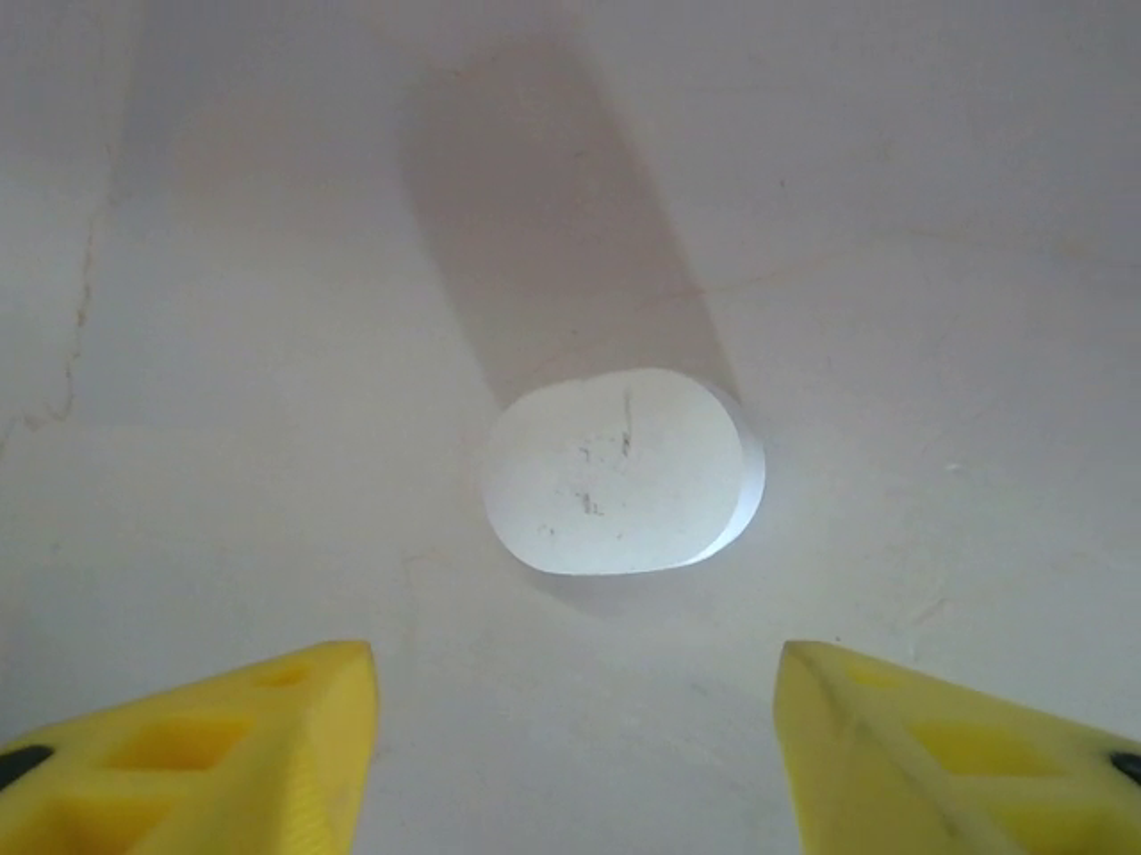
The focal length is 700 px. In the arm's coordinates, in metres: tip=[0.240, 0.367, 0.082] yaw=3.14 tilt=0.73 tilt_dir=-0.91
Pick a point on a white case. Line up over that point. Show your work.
White case: at (621, 472)
Where the gripper would land: (723, 606)
Error right in the image ≈ -0.014 m
Error up in the image ≈ 0.029 m
Image right, in the arm's axes = (cos(yaw), sin(yaw)) = (cos(3.14), sin(3.14)) = (-1.000, 0.002)
Image up, in the arm's axes = (-sin(yaw), cos(yaw)) = (-0.002, -1.000)
Move = error right × image right + error up × image up = -0.014 × (-1.000, 0.002) + 0.029 × (-0.002, -1.000) = (0.014, -0.029) m
Goal = tip + move = (0.240, 0.367) + (0.014, -0.029) = (0.254, 0.338) m
Length of the move = √(0.014² + (-0.029)²) = 0.032 m
Lined up to begin with (within 0.02 m)? 0.032 ≥ 0.02, so no
